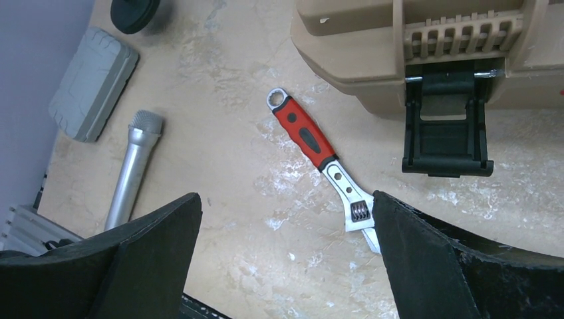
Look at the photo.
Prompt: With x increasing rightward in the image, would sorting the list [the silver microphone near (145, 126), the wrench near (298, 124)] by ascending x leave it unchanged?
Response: Yes

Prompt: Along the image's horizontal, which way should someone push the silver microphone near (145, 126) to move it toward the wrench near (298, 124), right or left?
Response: Right

